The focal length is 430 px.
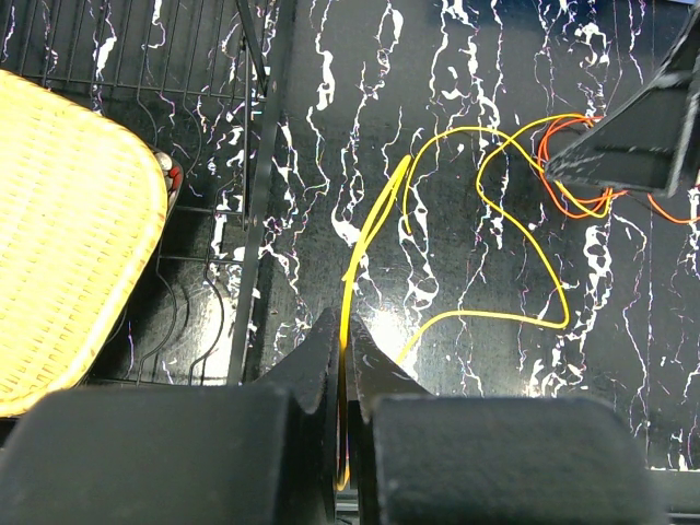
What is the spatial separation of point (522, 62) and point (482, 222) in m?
0.152

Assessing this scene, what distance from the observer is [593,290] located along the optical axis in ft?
1.192

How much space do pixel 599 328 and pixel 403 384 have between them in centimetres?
34.5

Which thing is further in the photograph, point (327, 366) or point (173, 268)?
point (173, 268)

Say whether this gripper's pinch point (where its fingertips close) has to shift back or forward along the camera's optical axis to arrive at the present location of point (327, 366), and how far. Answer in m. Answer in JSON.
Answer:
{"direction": "back", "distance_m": 0.057}

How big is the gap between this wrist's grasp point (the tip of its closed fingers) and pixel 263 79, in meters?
0.198

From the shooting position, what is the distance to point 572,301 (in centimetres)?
36.0

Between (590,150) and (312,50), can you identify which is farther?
(312,50)

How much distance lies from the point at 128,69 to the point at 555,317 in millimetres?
402

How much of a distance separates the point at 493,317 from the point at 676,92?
0.192 meters

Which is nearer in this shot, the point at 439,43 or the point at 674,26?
the point at 439,43

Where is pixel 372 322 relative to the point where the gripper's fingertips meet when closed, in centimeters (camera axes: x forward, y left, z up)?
(18.9, -1.8, -2.5)

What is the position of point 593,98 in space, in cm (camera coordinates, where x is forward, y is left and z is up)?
(38.1, -21.8, 15.1)

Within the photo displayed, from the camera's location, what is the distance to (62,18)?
33.2cm

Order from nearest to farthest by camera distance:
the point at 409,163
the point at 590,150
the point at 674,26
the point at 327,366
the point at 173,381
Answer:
1. the point at 327,366
2. the point at 590,150
3. the point at 173,381
4. the point at 409,163
5. the point at 674,26

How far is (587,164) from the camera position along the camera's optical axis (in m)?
0.275

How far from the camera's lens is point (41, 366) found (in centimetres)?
25.8

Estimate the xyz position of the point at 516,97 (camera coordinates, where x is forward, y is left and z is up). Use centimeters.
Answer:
(37.2, -14.5, 14.8)

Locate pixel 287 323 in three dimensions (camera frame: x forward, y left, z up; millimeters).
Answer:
(331, 50, -44)

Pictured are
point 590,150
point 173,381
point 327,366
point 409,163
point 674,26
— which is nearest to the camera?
point 327,366

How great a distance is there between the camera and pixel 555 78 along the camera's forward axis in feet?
1.242

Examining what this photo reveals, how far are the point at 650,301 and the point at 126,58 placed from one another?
48.3cm

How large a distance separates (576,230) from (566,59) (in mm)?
157

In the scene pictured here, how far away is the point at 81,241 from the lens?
0.279 meters

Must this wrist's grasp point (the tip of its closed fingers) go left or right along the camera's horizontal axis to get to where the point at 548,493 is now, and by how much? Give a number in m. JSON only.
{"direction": "right", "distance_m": 0.016}

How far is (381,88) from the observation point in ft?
1.175

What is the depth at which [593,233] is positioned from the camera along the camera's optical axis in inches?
14.50
